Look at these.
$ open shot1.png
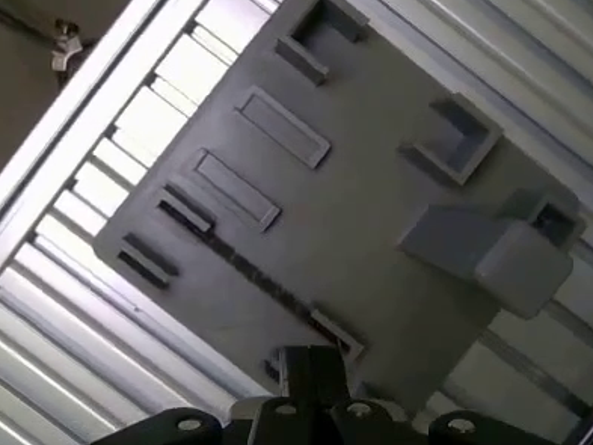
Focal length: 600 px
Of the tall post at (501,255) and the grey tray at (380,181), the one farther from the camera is the grey tray.
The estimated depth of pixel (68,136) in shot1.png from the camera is 0.35 meters.
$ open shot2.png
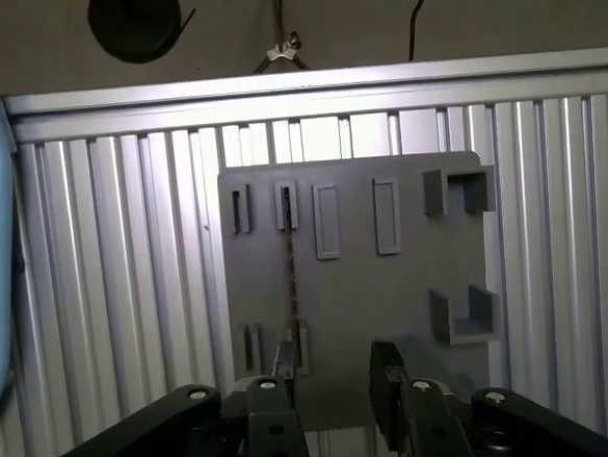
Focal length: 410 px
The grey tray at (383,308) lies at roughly 0.33 meters from the camera.
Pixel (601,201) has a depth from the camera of 0.34 meters.
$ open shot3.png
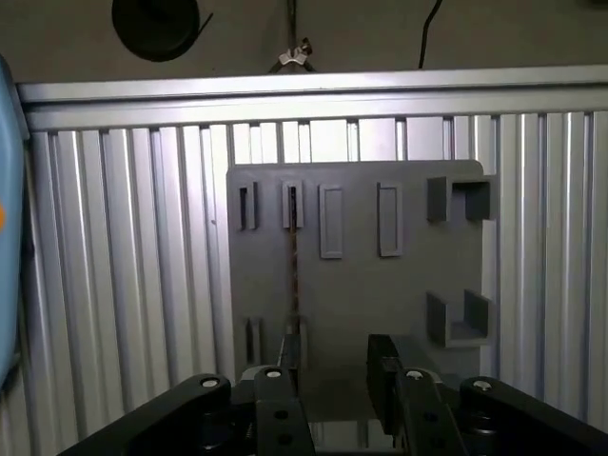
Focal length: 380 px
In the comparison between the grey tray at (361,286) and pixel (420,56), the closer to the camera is the grey tray at (361,286).
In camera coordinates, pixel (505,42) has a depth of 1.10 meters.
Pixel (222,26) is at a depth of 1.07 meters.
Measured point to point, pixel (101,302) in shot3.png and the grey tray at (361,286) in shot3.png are 0.21 meters apart.
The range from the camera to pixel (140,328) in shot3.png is 0.31 meters.
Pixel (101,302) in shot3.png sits 0.31 meters from the camera.
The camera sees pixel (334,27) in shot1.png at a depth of 0.35 meters.
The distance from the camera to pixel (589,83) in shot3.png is 0.31 meters.
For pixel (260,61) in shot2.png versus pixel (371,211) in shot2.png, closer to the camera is pixel (371,211) in shot2.png.
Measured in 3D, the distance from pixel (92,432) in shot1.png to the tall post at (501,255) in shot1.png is 0.27 meters.
